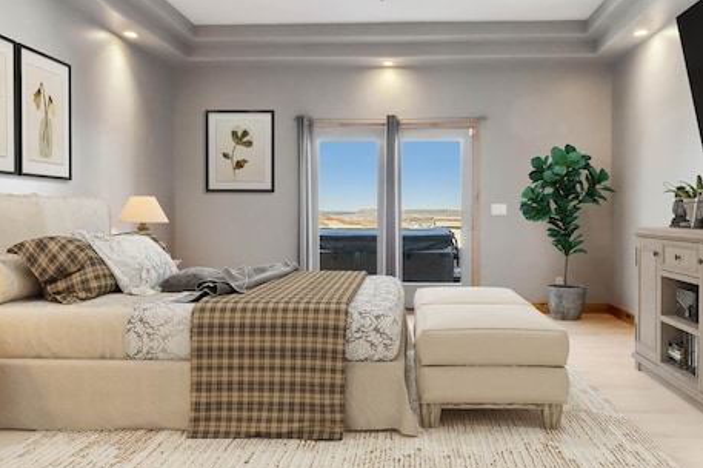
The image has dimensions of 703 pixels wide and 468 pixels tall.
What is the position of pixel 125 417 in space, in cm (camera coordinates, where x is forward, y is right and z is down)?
(287, -108, 88)

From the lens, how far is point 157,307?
294 cm

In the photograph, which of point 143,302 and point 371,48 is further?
point 371,48

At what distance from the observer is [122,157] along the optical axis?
5.16m

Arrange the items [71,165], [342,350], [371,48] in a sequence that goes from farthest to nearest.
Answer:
[371,48] > [71,165] > [342,350]

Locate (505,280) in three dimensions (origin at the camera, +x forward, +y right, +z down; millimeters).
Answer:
(6055, 1641, 498)

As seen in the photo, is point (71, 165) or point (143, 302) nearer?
point (143, 302)

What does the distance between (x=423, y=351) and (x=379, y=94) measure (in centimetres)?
396

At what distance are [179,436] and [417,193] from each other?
4.02 meters

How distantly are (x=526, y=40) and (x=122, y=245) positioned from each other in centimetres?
410

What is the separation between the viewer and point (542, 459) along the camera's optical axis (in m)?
2.42

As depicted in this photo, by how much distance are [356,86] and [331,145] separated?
2.22 ft

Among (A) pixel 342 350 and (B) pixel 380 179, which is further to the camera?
(B) pixel 380 179

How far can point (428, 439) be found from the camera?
105 inches

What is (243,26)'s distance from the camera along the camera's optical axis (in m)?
5.69

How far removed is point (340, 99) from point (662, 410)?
4.32 metres

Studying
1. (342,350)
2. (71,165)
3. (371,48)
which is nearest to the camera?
(342,350)

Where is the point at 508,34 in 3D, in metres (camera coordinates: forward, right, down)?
(5.38, 1.50, -1.90)

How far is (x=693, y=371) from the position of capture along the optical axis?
124 inches

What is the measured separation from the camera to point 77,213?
13.4 ft

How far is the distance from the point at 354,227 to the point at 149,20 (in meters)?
2.80

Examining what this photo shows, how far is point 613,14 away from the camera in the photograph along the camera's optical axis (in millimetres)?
4775

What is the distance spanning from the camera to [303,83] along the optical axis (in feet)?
20.3
